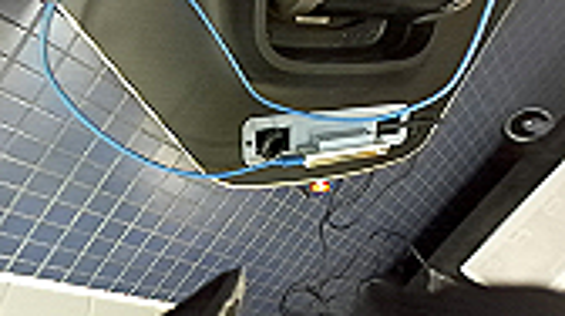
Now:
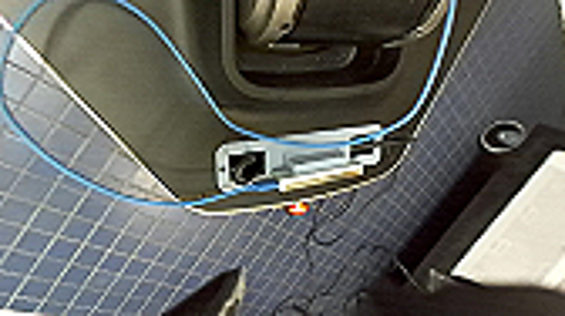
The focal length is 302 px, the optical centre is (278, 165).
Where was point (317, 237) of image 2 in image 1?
[332, 220]
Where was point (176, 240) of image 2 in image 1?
[196, 216]
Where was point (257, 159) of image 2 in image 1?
[283, 135]
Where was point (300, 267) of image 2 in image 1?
[314, 250]
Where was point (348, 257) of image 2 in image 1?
[361, 242]
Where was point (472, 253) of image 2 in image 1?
[489, 243]
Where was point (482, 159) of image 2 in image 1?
[504, 148]
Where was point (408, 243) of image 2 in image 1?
[422, 231]
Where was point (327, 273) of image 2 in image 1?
[341, 257]
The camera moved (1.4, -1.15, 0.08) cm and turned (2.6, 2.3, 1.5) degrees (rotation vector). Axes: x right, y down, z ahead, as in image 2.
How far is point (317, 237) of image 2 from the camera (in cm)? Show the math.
Match in image 1: (332, 220)
Lens distortion: small
With the camera's turn undone = (332, 220) rotated by (-2.6, -2.3, -1.5) degrees = (322, 233)
Disparity in x = 322 - 317 = 5 px, too small to triangulate
Depth by eye ~ 95.2 cm
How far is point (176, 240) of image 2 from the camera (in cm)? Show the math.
Match in image 1: (196, 216)
Lens distortion: small
With the camera's turn undone = (196, 216) rotated by (-2.6, -2.3, -1.5) degrees = (184, 233)
Disparity in x = 184 - 176 = 8 px, too small to triangulate
Depth by eye ~ 71.8 cm
